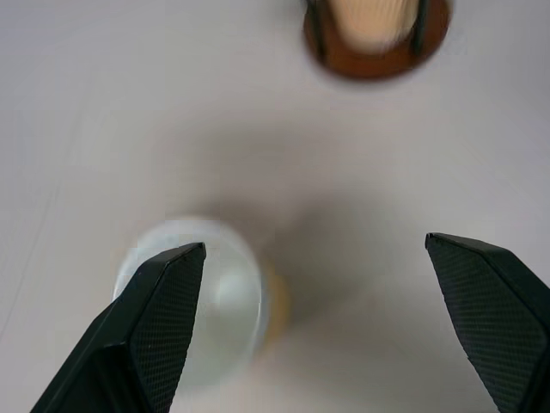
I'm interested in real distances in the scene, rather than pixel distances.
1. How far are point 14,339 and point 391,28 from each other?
approximately 14.6 in
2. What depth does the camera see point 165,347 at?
approximately 2.8 in
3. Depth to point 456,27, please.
approximately 8.7 in
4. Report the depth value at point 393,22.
approximately 8.1 in
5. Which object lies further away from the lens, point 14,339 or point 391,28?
point 14,339
